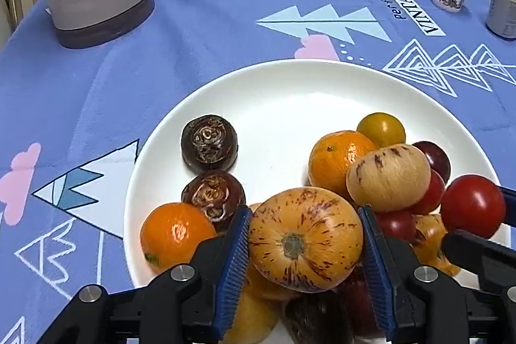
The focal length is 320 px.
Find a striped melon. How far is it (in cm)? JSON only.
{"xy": [306, 238], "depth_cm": 9.7}
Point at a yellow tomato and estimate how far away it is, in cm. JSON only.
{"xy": [381, 129], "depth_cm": 21.9}
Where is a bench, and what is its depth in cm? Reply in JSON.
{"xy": [107, 69], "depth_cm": 30.4}
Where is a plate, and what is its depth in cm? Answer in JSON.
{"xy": [180, 142], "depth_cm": 21.9}
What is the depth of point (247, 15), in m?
0.385
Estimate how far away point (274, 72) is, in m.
0.264
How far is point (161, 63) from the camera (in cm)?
31.4
